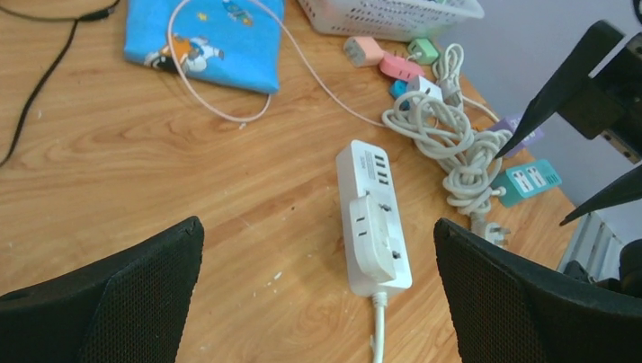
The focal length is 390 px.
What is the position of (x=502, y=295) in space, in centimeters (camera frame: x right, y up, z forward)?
(4.3, -2.7, 9.3)

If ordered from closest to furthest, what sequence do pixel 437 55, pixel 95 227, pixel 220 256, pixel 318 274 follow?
pixel 95 227 → pixel 220 256 → pixel 318 274 → pixel 437 55

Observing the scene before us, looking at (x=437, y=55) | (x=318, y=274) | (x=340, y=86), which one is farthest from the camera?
(x=437, y=55)

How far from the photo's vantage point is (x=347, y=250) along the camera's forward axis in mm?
361

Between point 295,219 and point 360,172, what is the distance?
0.08 m

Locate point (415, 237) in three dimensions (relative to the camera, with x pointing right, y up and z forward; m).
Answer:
(0.105, -0.062, 0.431)

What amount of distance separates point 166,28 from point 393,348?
355mm

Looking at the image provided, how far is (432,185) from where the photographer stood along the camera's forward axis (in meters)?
0.50

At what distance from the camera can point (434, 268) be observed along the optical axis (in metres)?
0.42

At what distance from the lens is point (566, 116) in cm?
33.7

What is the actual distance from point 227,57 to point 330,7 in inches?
7.53

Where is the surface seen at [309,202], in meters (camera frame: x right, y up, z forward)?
(-0.011, -0.020, 0.379)

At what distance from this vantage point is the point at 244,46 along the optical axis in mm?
402

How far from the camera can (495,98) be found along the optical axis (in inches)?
30.30

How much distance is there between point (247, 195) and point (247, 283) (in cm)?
7.9

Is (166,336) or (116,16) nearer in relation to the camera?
(166,336)

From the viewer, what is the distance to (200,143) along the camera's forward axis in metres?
0.35

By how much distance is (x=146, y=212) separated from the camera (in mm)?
290

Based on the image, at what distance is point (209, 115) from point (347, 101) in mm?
196

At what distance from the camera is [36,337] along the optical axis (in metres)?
0.06

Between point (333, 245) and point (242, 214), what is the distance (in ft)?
0.30

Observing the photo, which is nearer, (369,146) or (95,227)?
(95,227)

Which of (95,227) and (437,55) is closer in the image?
(95,227)
